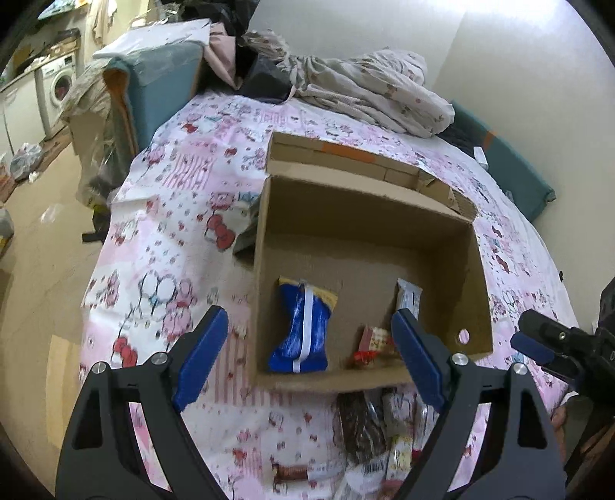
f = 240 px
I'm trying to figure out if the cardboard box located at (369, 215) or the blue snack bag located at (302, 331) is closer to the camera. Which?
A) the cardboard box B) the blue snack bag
B
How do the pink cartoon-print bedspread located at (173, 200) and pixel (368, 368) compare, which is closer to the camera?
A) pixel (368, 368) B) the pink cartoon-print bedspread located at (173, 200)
A
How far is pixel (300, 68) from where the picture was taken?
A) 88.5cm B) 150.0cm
A
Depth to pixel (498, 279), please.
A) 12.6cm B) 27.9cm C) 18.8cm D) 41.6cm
D
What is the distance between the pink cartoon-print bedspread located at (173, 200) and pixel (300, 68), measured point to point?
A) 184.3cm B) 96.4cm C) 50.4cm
B
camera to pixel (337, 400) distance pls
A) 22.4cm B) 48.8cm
A
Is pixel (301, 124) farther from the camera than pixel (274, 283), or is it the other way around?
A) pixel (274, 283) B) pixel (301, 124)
B
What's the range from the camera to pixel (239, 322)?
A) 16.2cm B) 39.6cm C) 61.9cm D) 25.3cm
D
